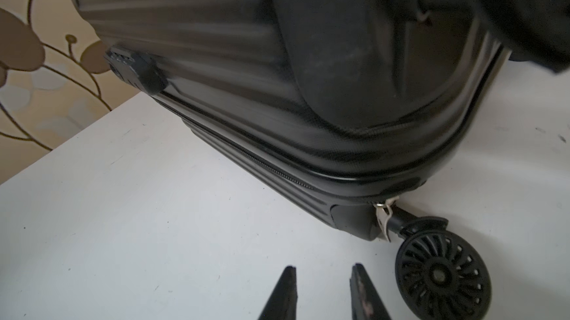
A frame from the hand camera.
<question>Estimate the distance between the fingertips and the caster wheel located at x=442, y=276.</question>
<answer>10 centimetres</answer>
